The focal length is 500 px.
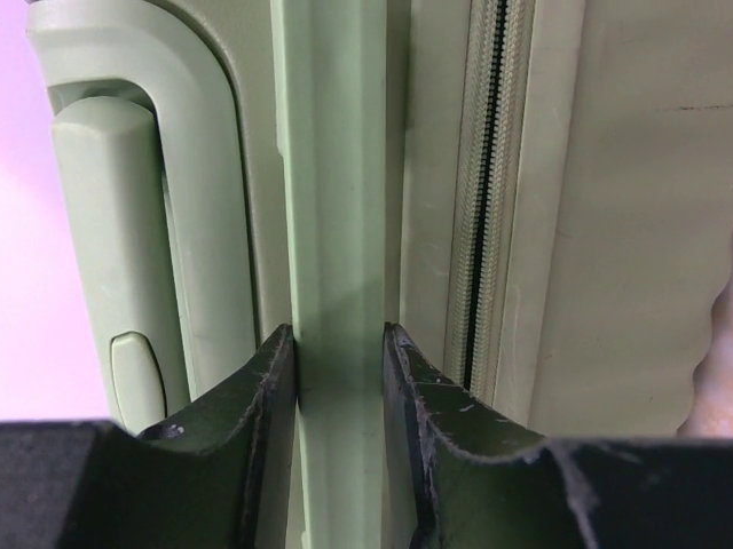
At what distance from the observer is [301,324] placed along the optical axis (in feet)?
0.437

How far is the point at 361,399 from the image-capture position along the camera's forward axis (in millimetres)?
137

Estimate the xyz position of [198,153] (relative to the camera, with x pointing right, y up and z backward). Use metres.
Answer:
(-0.050, 0.036, -0.144)

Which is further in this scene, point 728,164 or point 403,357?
point 728,164

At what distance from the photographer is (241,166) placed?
0.495 ft

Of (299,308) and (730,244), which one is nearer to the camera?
(299,308)

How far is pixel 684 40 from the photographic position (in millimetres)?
170

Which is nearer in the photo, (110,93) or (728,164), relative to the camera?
(110,93)

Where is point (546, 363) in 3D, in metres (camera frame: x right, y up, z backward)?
(0.073, -0.036, -0.205)

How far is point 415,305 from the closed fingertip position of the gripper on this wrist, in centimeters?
3.5

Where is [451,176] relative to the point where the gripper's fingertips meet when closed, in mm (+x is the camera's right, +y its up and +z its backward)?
(36, 52, -16)

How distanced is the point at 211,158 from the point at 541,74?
0.105m

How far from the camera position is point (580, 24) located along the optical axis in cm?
15.2

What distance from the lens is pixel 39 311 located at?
572mm

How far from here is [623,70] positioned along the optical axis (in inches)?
6.65

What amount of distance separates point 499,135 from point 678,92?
2.81 inches

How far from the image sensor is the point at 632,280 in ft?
0.695

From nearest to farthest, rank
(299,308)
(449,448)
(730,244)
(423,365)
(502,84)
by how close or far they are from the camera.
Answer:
(449,448), (423,365), (299,308), (502,84), (730,244)

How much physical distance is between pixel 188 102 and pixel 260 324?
2.88 inches

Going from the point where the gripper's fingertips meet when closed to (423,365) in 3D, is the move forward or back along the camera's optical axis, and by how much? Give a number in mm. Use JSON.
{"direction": "back", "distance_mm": 39}

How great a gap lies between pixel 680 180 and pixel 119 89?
20.2 cm

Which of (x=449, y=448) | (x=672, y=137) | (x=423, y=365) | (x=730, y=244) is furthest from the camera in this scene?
(x=730, y=244)

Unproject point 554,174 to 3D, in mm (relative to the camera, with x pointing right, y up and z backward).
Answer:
(65, 35, -174)

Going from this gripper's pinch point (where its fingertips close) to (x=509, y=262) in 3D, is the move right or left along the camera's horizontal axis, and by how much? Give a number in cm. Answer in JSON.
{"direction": "right", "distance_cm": 5.9}

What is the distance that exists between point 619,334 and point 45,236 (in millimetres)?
607

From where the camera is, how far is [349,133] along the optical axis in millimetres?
122
